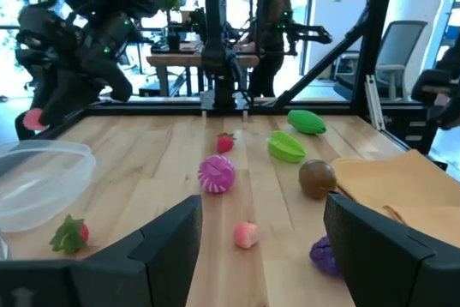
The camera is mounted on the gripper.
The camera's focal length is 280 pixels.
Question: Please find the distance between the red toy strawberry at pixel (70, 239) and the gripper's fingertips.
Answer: approx. 27.0 centimetres

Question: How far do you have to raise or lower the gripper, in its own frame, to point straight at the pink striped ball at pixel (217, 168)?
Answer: down: 9.4 centimetres

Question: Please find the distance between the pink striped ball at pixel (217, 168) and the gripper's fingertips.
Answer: approx. 28.7 centimetres

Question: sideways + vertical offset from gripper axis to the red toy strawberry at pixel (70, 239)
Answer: left: 18.6 centimetres / down: 12.7 centimetres

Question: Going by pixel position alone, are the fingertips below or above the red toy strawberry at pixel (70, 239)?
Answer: above

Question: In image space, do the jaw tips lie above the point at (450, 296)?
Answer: yes

